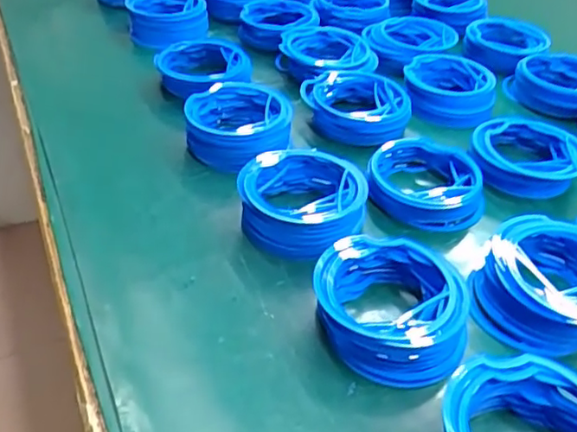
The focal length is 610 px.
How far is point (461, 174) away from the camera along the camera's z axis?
1.746 ft

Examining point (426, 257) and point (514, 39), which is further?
point (514, 39)

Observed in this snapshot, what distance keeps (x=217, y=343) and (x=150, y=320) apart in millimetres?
49

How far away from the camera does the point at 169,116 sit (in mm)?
630

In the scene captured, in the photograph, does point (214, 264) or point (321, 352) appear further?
point (214, 264)

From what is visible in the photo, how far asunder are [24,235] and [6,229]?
0.04m

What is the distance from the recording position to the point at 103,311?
41.8cm

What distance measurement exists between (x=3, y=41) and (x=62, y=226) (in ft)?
1.22

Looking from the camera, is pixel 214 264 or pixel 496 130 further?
pixel 496 130

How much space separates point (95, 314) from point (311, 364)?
150 mm

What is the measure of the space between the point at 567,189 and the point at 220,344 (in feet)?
1.18

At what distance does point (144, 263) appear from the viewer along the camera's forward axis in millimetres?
455

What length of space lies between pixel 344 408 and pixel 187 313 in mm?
125

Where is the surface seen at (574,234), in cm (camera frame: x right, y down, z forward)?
(21.7, 1.4, 45.6)

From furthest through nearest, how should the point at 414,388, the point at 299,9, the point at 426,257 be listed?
the point at 299,9 > the point at 426,257 > the point at 414,388

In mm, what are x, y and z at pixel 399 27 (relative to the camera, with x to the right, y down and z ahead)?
(138, -235, 745)

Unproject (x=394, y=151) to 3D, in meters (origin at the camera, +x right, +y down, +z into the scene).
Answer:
(0.098, -0.059, 0.556)

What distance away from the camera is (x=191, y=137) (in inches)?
22.18

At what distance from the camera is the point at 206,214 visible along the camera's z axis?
0.51 meters

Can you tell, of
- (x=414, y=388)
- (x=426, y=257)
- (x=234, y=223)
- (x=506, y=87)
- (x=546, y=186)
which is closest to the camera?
(x=414, y=388)

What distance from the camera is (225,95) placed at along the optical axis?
1.963 ft

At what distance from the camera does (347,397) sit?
38.1cm

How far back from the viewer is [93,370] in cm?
38.3
